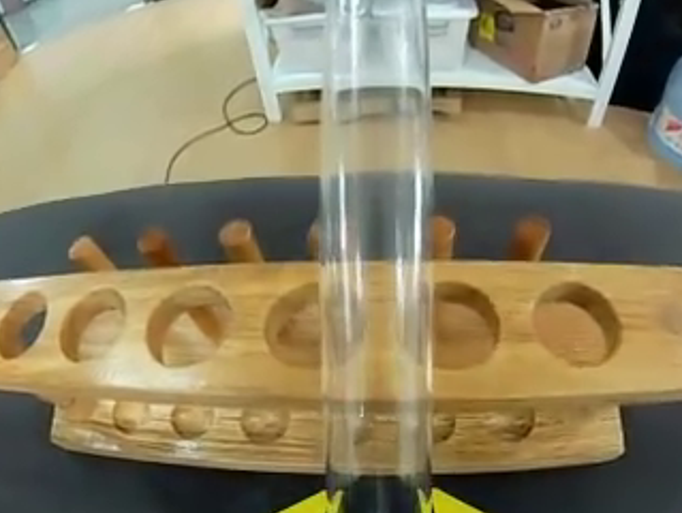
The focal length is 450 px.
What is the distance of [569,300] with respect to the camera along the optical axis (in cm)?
9.9

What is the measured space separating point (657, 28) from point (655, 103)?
34.4 centimetres

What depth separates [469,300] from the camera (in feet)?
0.334

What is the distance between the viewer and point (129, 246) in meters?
0.235

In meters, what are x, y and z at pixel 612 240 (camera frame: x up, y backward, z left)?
(0.013, -0.205, -0.139)

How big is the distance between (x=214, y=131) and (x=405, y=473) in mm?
1667

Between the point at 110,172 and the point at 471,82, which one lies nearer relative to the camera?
the point at 471,82

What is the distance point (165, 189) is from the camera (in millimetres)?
258

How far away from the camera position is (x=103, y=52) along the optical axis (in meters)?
2.324

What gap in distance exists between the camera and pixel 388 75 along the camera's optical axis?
0.307ft

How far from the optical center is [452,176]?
0.788 feet

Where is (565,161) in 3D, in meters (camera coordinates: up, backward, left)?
(0.331, -1.312, -0.706)

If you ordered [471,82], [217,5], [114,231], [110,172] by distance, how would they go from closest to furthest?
[114,231] < [471,82] < [110,172] < [217,5]

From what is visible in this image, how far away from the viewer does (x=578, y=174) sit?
4.191ft

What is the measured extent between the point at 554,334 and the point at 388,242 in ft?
0.148

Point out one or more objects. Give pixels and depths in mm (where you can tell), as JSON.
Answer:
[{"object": "glass test tube", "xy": [377, 154]}, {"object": "wooden rack", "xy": [593, 334], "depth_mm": 94}]

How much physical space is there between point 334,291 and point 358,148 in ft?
0.097

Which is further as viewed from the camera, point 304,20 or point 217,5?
point 217,5
